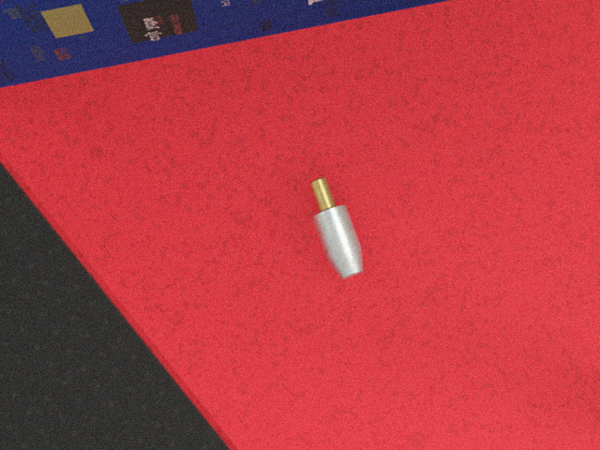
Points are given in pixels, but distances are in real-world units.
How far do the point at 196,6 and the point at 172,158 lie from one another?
57 millimetres

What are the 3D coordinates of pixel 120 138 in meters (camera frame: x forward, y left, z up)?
(0.438, 0.057, 0.028)

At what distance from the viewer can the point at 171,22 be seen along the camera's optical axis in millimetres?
410

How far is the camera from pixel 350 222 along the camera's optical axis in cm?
42.5

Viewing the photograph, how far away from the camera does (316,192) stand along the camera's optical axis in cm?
42.8

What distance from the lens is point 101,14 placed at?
1.282ft

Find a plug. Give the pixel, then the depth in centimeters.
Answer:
[336, 232], 42.2 centimeters

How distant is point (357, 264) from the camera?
0.423m

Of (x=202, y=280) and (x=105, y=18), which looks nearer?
(x=105, y=18)

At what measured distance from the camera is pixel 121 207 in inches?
17.11

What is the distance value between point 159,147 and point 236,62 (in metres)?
0.037

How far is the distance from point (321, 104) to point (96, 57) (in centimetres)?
7.2

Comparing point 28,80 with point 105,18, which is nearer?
point 105,18

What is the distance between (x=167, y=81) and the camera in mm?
441

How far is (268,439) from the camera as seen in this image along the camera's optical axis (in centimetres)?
42.3

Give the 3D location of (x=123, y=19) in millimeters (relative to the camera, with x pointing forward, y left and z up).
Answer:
(398, 51, 59)

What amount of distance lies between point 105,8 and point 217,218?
3.17 inches

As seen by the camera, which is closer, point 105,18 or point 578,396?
point 105,18
